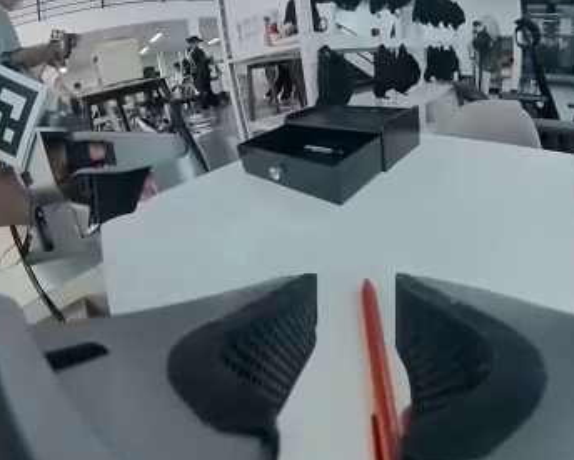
How far does the spot at (x=521, y=270) lie from the point of view of this shot (m)?

Around 0.165 m.

Quick one: the spot at (x=296, y=150) nearer the lens than the spot at (x=392, y=232)?

No

Need depth of the spot at (x=404, y=245) from the camera. I need it in m.

It's 0.237 m away.

In this picture, how far from the camera is the spot at (x=266, y=125) (m)?

1.178 m from the camera.

What distance is the spot at (x=503, y=240) from the camera at (m)?

0.195 m or so.

Camera distance of the spot at (x=404, y=2) (m)?

Maybe 0.823 m.

Distance between the spot at (x=404, y=2) and the spot at (x=503, y=240) please
I need it in m.

1.356 m

